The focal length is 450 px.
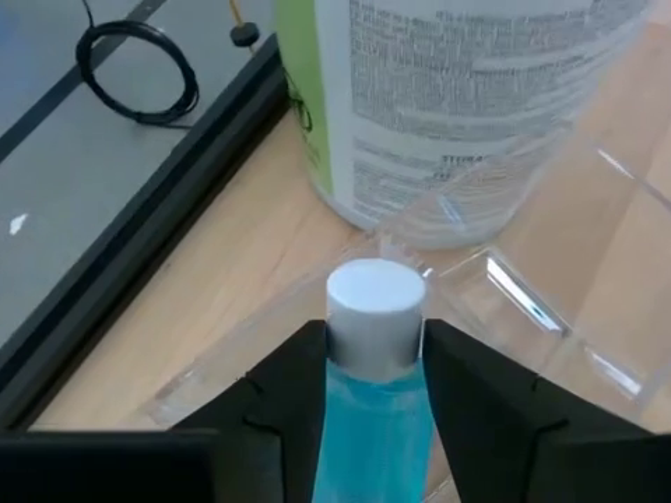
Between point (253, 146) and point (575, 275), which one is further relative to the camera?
point (253, 146)

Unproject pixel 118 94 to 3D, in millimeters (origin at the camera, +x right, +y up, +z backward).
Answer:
(-630, 456, -1301)

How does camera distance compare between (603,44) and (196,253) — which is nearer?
(603,44)

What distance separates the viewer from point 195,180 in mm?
192

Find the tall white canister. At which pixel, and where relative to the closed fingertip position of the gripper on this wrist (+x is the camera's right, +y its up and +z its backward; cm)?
(467, 98), offset (2.2, 5.6, 0.2)

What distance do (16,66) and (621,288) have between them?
1.75 metres

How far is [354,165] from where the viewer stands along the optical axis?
148 mm

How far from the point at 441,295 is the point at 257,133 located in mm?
111

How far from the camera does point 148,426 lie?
0.17 m

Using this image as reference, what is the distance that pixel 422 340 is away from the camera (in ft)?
0.35

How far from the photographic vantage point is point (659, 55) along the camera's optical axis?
21.9cm

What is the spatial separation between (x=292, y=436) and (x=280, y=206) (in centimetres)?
14.5

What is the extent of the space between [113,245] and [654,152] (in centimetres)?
23.4

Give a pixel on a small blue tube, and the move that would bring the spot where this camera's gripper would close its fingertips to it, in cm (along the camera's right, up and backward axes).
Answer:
(369,398), offset (-0.1, -1.5, 0.0)

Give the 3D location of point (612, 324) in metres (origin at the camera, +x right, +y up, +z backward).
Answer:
(0.106, -0.028, -0.173)

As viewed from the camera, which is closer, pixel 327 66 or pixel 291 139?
pixel 327 66

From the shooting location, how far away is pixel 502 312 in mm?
177

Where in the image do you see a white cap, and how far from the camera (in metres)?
(372, 306), 0.097 metres

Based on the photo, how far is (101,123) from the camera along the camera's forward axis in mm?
1284

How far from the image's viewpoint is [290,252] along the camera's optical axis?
193mm
